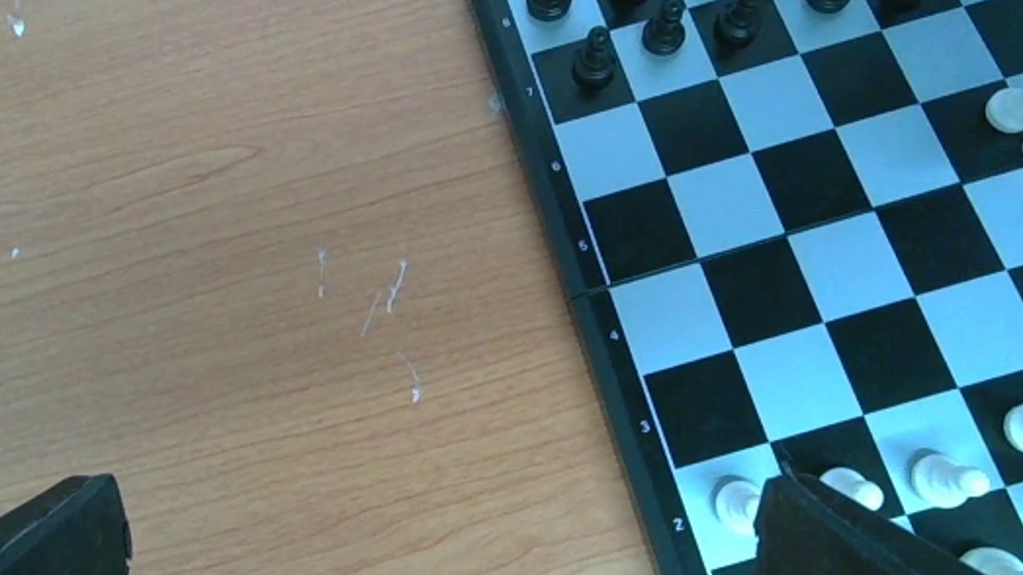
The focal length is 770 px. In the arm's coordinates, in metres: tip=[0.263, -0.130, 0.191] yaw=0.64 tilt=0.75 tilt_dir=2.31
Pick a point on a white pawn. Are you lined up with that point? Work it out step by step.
White pawn: at (943, 484)
Going straight down, the gripper lands at: (485, 504)
Gap right in the image ~ 0.141 m
Gap up in the image ~ 0.006 m
Image right, in the arm's axes = (cos(yaw), sin(yaw)) = (cos(0.64), sin(0.64)) = (0.802, 0.597)
Image up, in the arm's axes = (-sin(yaw), cos(yaw)) = (-0.597, 0.802)
Move = gap right * image right + gap up * image up = 0.141 * (0.802, 0.597) + 0.006 * (-0.597, 0.802) = (0.110, 0.089) m
New position = tip + move = (0.263, -0.130) + (0.110, 0.089) = (0.373, -0.041) m
Distance to move = sqrt(0.110**2 + 0.089**2) = 0.141 m
Lined up (within 0.02 m)? 0.141 >= 0.02, so no
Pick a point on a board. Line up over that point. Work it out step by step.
Board: at (814, 263)
Going straight down, the gripper lands at: (485, 504)
Gap right in the image ~ 0.114 m
Gap up in the image ~ 0.078 m
Image right, in the arm's axes = (cos(yaw), sin(yaw)) = (cos(0.64), sin(0.64)) = (0.802, 0.597)
Image up, in the arm's axes = (-sin(yaw), cos(yaw)) = (-0.597, 0.802)
Move = gap right * image right + gap up * image up = 0.114 * (0.802, 0.597) + 0.078 * (-0.597, 0.802) = (0.045, 0.131) m
New position = tip + move = (0.263, -0.130) + (0.045, 0.131) = (0.308, 0.001) m
Distance to move = sqrt(0.045**2 + 0.131**2) = 0.139 m
Already lined up (within 0.02 m)? 0.139 >= 0.02, so no
